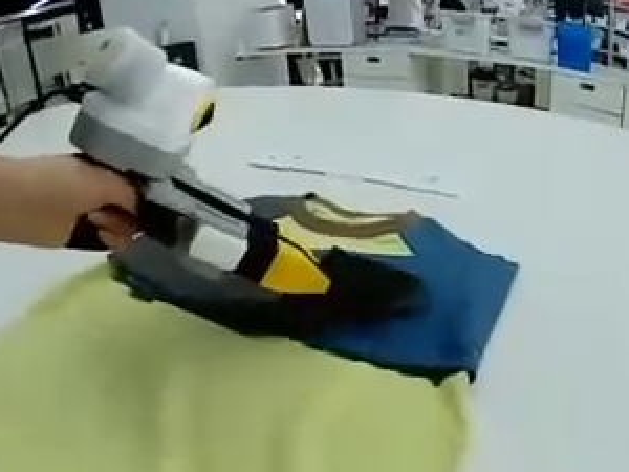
1. How far away from the viewer does the spot at pixel column 200, row 330 sit?
A. 303 mm
B. 139 mm
A. 303 mm
2. How far away from the viewer does the spot at pixel column 166, row 470 sit?
A. 340 mm
B. 199 mm
C. 116 mm
B. 199 mm
3. How far away from the viewer does the spot at pixel column 302, row 162 sit?
A. 1339 mm
B. 619 mm
B. 619 mm
